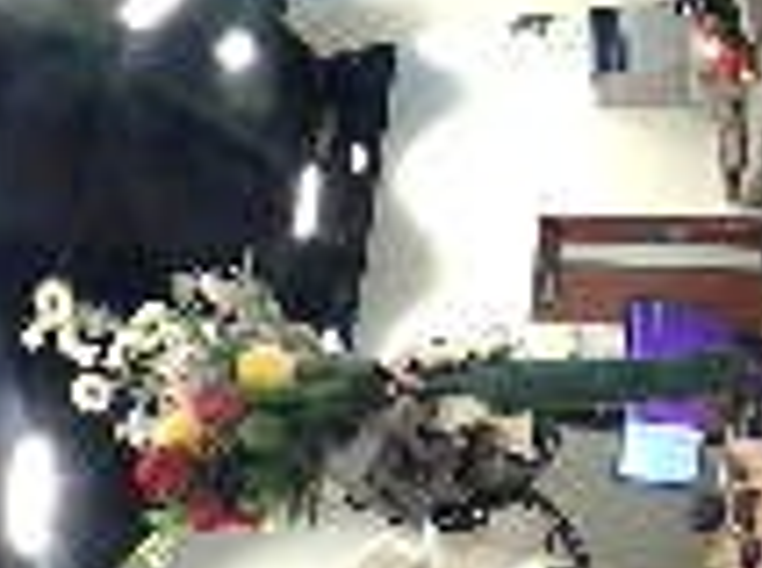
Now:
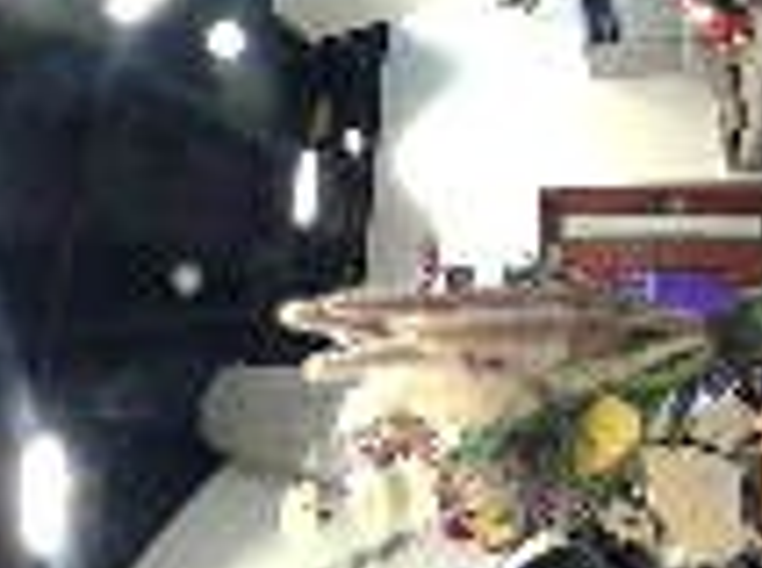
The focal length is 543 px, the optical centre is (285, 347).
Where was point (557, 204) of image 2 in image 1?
[557, 230]
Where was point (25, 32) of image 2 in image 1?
[32, 32]
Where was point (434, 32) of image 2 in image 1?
[444, 53]
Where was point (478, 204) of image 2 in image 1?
[478, 227]
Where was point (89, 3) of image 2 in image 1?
[101, 6]
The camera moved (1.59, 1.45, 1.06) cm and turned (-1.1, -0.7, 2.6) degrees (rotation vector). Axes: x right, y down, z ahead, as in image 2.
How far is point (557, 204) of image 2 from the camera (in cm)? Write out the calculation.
Match in image 1: (557, 230)
Lens distortion: too large to triangulate
Estimated depth ≈ 383.1 cm
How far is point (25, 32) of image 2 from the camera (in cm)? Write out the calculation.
Match in image 1: (32, 32)
Lens distortion: too large to triangulate
Estimated depth ≈ 257.2 cm
